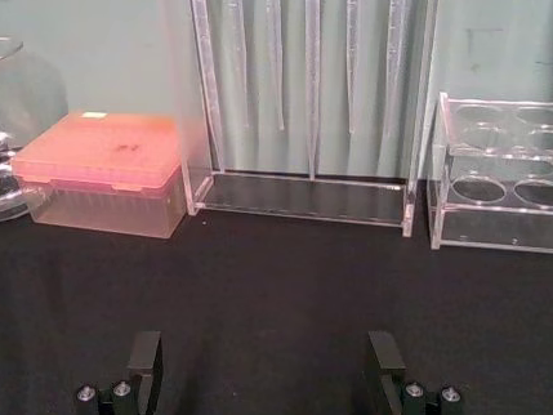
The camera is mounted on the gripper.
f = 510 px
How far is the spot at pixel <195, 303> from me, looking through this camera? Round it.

about 0.29 metres

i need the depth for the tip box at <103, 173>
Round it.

about 0.33 metres

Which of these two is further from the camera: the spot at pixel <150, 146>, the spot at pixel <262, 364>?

the spot at pixel <150, 146>

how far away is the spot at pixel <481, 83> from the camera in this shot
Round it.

about 0.34 metres

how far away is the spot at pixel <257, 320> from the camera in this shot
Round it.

about 0.28 metres

